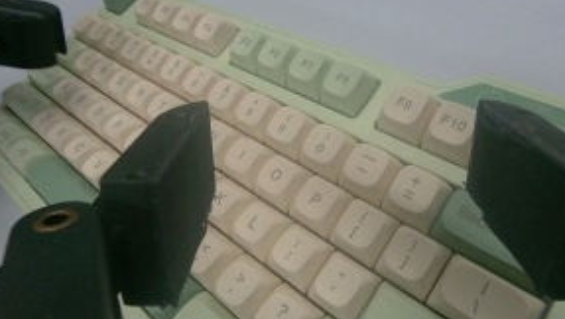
quick q: the point at <501, 136> farther from cam than the point at <558, 24>?
1: Yes
2: No
Answer:
2
Estimate the distance from the camera to the point at <502, 48>.
1: 19.7 centimetres
2: 37.7 centimetres
3: 71.9 centimetres
Answer:
1
Determine whether the point at <443, 40> is positioned at a distance of less than 29 centimetres from the camera.
1: Yes
2: No
Answer:
1
What's the distance to the point at <544, 85> from the camera position?
1: 36.6 centimetres
2: 18.0 centimetres
Answer:
2
How distant is the point at <501, 136> from the point at <491, 256>?
1: 53.1 centimetres
2: 11.1 centimetres
3: 24.3 centimetres
4: 5.1 centimetres
Answer:
4
Work out how far the point at <544, 85> is from the point at <304, 71>.
1: 10.7 centimetres
2: 5.9 centimetres
Answer:
1
Say the depth of the point at <491, 256>.
1: 12.0 centimetres
2: 18.8 centimetres
Answer:
1
How far from the camera would you say the point at <304, 71> is?
1: 32.8 centimetres
2: 61.1 centimetres
3: 113.8 centimetres
4: 17.6 centimetres
Answer:
4
